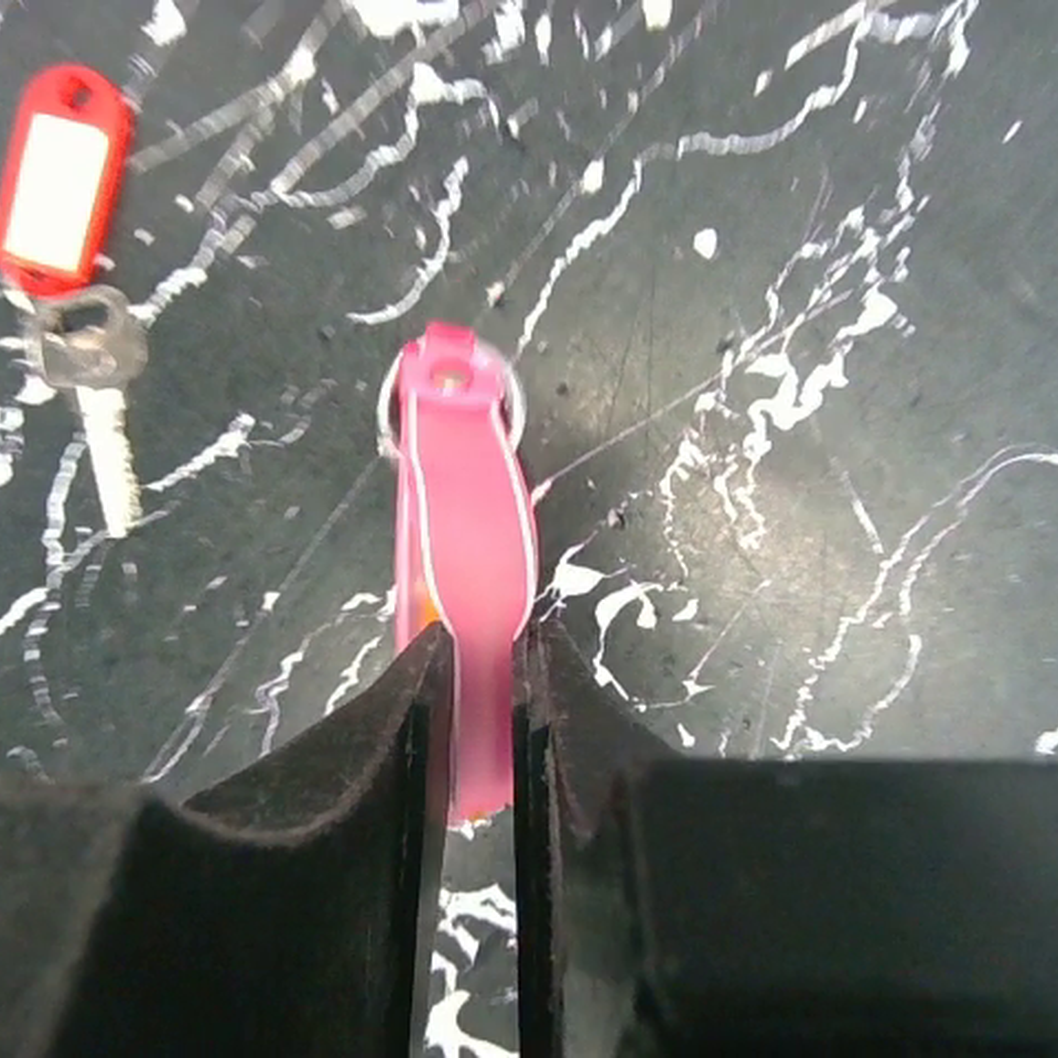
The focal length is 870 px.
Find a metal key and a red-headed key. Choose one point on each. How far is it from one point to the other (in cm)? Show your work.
Metal key: pixel (93, 362), depth ≈ 18.7 cm
Red-headed key: pixel (58, 192), depth ≈ 18.2 cm
Offset across the image ≈ 3.6 cm
Depth offset = 18.7 - 18.2 = 0.5 cm
Distance = sqrt(offset across the image^2 + depth offset^2) = sqrt(3.6^2 + 0.5^2) = 3.6 cm
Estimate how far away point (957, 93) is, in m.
0.171
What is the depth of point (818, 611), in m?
0.180
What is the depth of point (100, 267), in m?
0.186
